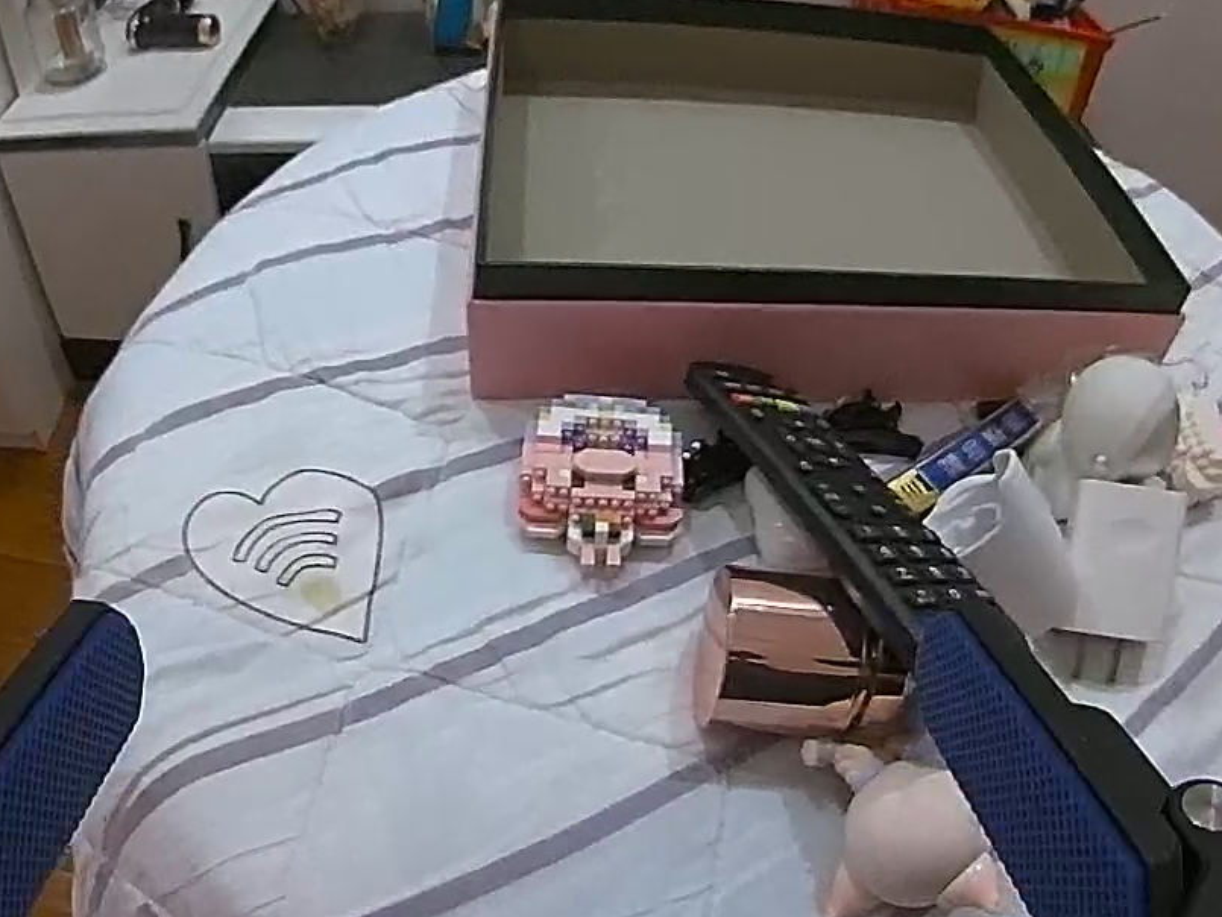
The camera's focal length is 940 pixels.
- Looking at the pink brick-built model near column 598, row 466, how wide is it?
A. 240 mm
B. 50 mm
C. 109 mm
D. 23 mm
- B
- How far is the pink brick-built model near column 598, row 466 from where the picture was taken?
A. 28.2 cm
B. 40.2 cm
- A
